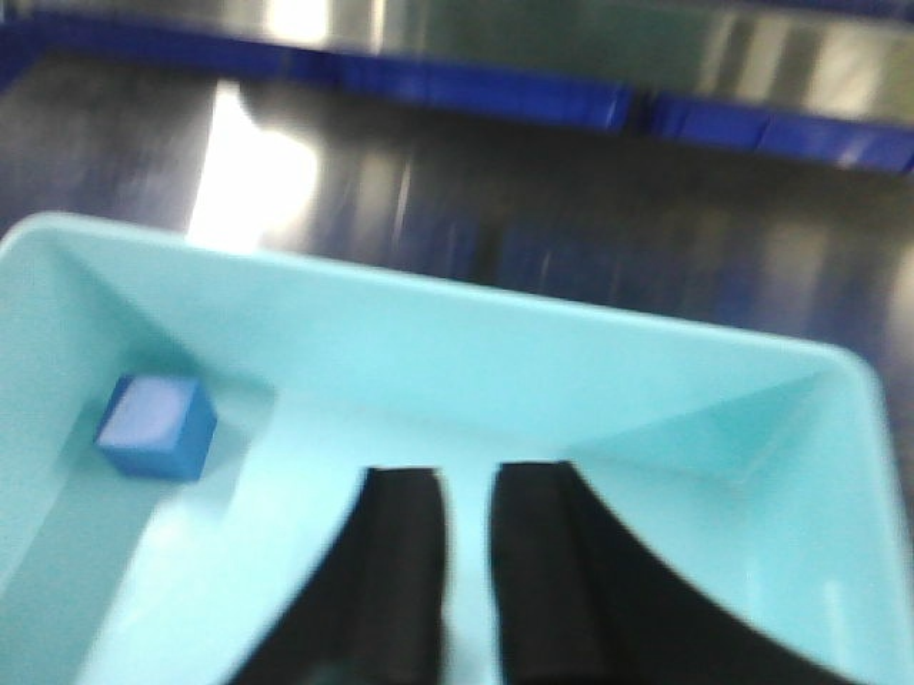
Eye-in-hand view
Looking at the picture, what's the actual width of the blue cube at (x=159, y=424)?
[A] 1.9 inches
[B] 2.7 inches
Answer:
[A]
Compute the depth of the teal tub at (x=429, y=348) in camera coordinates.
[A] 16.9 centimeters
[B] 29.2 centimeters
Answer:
[B]
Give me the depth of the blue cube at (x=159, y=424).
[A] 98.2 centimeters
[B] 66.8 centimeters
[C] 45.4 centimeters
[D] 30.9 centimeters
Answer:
[D]
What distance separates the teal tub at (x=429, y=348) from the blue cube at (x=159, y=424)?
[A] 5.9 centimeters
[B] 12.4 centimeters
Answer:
[B]
